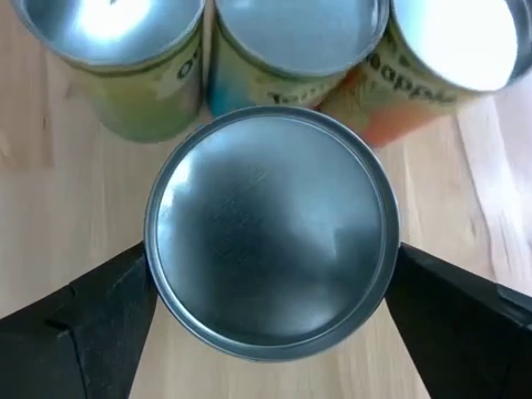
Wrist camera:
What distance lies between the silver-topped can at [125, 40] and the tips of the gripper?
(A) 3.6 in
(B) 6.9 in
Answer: A
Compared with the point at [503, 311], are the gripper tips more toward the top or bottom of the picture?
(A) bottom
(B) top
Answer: B
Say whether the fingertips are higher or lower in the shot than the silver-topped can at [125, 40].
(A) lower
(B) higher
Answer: A
